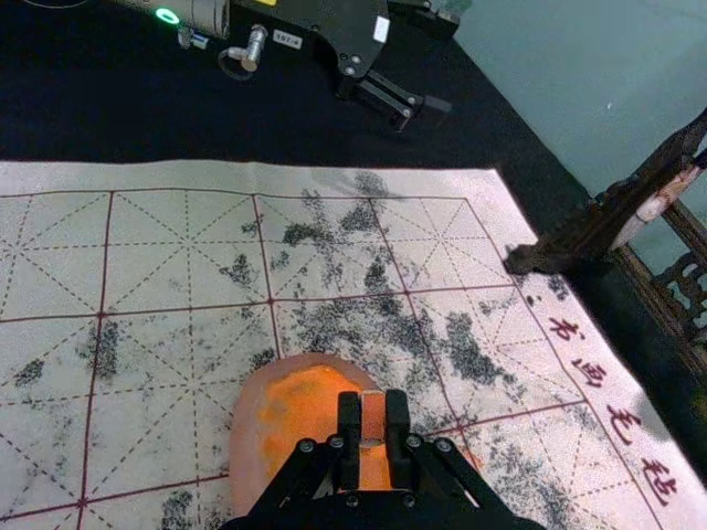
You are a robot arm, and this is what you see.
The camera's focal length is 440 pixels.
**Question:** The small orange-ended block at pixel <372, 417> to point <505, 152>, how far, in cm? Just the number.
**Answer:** 39.4

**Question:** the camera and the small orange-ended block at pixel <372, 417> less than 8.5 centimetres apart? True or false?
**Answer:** false

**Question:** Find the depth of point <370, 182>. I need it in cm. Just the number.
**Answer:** 38.4

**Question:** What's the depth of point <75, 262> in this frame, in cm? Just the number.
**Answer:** 26.7

